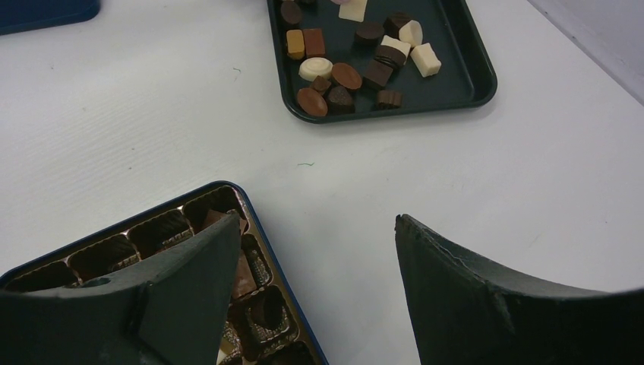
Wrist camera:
**Question:** From the camera's viewpoint, is the tray @ [462, 87] to the left of the gripper? (yes/no)
**Answer:** No

**Question:** I need the white cube @ [423, 56] lined up with the gripper without moving the gripper. Should I move it left or right, as it appears in the image?
**Answer:** left

**Question:** fingertips past the white cube @ [423, 56] after moving the gripper 30 inches forward? (yes/no)
**Answer:** Yes

